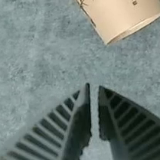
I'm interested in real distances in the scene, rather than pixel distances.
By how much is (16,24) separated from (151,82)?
5.20 inches

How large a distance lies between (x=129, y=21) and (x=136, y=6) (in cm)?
1.2

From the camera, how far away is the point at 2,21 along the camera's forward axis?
0.32 metres

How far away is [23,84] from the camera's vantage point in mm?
315

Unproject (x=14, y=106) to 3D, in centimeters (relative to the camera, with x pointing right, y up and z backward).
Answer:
(-5.7, -2.3, -31.6)

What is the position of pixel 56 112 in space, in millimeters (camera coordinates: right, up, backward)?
(-8, -10, -115)

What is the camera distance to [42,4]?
313 millimetres

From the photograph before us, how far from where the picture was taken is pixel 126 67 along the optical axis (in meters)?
0.29

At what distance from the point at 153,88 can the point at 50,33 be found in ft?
0.34

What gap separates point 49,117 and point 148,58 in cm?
18.9

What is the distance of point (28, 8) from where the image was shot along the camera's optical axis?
316mm

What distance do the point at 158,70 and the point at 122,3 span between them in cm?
7.5

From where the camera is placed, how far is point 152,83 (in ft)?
0.94

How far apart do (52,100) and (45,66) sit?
2.9 cm

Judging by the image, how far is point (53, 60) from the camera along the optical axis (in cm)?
30.9

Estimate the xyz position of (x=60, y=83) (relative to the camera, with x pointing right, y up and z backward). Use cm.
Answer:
(-1.7, -0.2, -30.6)

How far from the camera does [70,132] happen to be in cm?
10.5

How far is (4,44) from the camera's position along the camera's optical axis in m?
0.32
